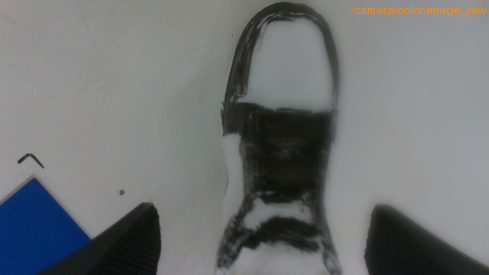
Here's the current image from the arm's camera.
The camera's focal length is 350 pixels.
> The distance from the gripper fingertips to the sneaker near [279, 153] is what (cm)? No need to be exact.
4
